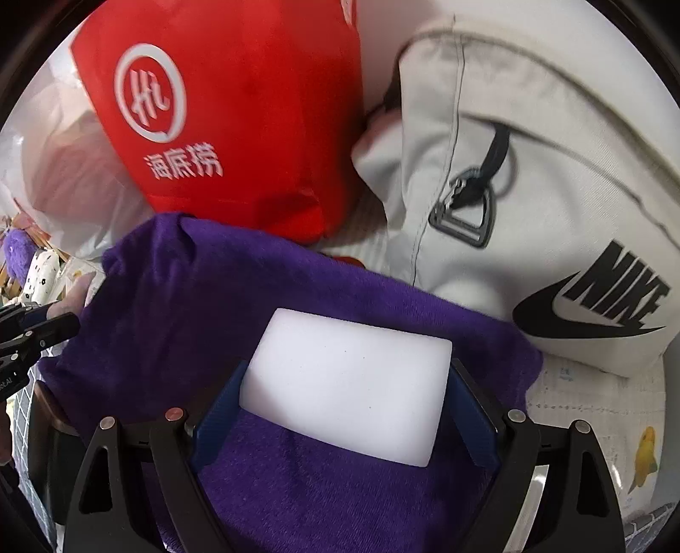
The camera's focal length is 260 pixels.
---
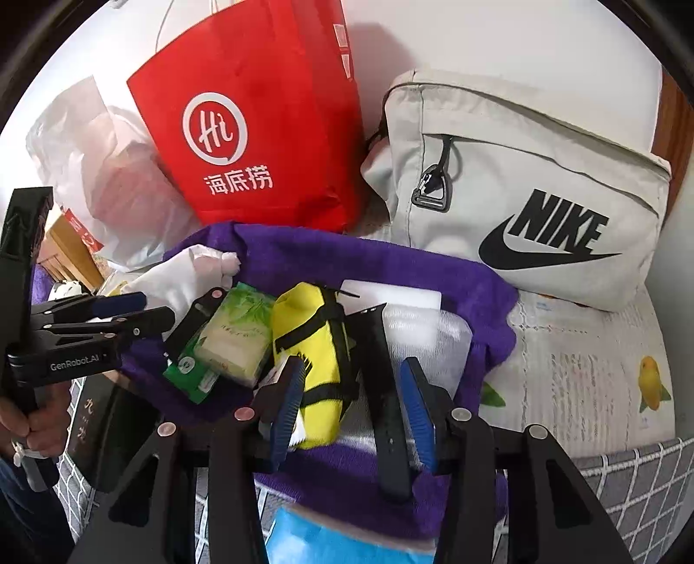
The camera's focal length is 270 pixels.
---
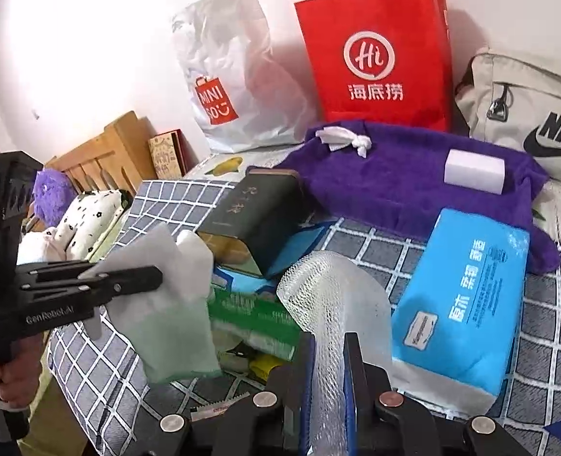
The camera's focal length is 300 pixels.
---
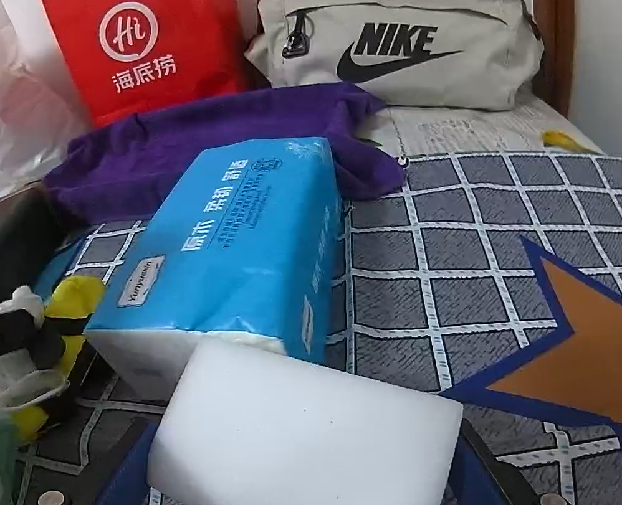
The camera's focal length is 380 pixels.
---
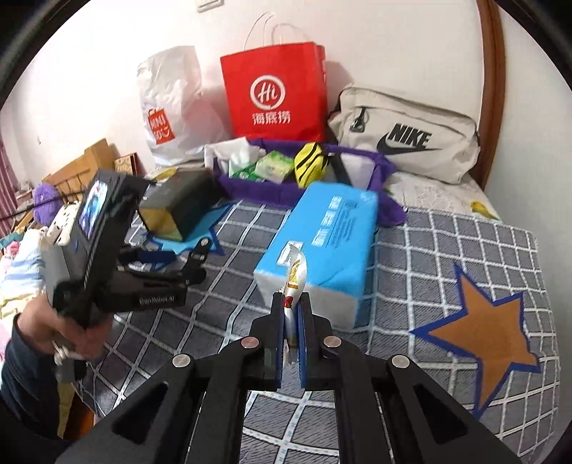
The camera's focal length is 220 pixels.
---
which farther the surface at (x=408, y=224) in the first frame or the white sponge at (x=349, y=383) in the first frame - the surface at (x=408, y=224) in the first frame
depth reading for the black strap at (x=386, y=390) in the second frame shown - 164 millimetres
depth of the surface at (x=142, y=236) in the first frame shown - 201 millimetres
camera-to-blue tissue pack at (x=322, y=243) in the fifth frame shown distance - 187 millimetres
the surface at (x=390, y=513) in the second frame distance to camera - 119 millimetres
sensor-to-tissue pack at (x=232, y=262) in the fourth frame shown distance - 145 millimetres
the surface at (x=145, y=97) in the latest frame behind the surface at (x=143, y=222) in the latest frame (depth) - 80 millimetres
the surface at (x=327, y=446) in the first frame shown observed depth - 131 millimetres
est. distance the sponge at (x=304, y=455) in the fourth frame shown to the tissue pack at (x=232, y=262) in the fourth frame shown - 81 millimetres
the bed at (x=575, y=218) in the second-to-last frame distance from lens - 222 millimetres
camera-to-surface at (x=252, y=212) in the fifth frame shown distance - 330 millimetres
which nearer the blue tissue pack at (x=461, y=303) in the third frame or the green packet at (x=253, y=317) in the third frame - the blue tissue pack
